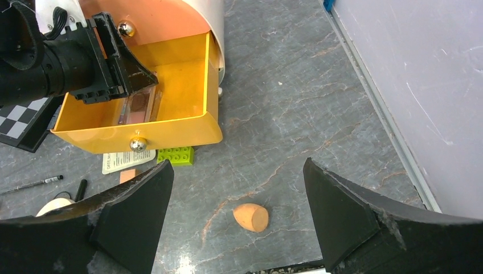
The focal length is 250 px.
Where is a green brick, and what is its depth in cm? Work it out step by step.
Position in the image: (180, 155)
Endpoints: (157, 156), (193, 156)
Span in the image = 193 − 157 = 36 px
Real span ≈ 6.9 cm
Depth = focal length × real span ÷ span in the image = 250 × 6.9 ÷ 36 = 47.9 cm
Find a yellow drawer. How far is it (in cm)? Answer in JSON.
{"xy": [183, 58], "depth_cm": 43.1}
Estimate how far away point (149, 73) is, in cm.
36.8
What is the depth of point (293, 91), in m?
0.491
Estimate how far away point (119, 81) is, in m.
0.306
